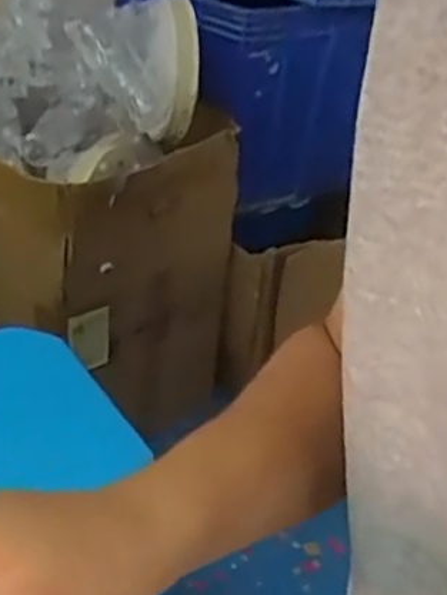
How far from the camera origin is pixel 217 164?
1.234m

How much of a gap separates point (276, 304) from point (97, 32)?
547 millimetres

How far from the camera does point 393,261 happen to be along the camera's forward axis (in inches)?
11.01

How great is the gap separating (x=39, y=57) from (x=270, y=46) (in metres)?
0.348

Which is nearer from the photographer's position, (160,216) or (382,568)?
(382,568)

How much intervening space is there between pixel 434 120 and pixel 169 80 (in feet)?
3.115

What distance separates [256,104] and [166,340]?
39.4cm

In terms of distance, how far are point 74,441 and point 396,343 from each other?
0.543 meters

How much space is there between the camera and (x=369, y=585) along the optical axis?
0.328 m

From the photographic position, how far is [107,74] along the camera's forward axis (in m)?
1.209

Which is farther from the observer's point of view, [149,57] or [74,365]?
[149,57]

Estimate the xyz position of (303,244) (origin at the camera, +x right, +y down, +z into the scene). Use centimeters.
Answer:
(13.4, -8.9, 144.8)

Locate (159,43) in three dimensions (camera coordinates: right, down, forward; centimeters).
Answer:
(-9.4, -36.3, 120.9)

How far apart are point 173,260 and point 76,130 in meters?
0.245

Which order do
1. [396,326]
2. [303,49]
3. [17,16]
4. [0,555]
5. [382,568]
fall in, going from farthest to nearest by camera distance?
[303,49] > [17,16] > [382,568] > [396,326] > [0,555]

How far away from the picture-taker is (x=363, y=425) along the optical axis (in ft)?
1.003

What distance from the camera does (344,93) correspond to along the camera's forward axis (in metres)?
1.446

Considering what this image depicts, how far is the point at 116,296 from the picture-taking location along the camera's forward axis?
1237mm

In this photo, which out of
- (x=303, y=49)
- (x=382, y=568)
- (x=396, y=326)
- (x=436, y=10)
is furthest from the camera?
(x=303, y=49)

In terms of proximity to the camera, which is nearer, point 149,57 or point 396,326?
point 396,326

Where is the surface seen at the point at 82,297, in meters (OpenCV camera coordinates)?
(-0.206, 0.000, 1.195)

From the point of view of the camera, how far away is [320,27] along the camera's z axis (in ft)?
4.383

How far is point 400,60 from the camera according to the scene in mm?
263
